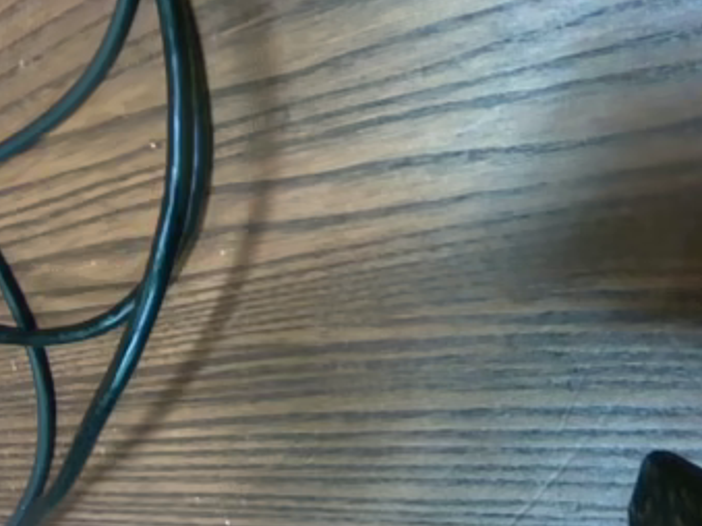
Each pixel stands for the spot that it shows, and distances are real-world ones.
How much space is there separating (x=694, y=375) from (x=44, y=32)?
0.547ft

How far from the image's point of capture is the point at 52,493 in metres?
0.199

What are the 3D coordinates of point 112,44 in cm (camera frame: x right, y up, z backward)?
(-5.6, 5.2, -15.3)

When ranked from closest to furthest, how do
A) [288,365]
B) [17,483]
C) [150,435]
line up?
[288,365], [150,435], [17,483]

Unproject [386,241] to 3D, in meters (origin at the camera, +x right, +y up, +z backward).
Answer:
(0.007, 0.005, -0.143)

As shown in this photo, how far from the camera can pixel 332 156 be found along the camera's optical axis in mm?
144

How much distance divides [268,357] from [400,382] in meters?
0.033

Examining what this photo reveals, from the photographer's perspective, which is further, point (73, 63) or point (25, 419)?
point (25, 419)

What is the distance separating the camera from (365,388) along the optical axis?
0.153 meters

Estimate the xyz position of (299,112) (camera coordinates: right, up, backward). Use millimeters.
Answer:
(-11, 33, -144)

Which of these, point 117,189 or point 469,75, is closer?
point 469,75

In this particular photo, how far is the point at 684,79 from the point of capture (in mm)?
117

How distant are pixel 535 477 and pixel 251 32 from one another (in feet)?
0.367

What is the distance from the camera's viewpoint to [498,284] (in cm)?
13.6

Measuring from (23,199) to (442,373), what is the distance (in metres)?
0.122

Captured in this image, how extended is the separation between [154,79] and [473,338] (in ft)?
0.310

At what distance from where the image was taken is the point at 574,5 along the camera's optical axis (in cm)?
12.0

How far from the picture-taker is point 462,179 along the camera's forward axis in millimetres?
134

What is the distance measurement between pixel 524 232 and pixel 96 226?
0.108m

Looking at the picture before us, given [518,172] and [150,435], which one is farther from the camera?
[150,435]

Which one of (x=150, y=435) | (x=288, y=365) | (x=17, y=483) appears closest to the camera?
(x=288, y=365)

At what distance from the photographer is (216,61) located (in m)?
0.149

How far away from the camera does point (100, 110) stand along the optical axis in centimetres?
16.4
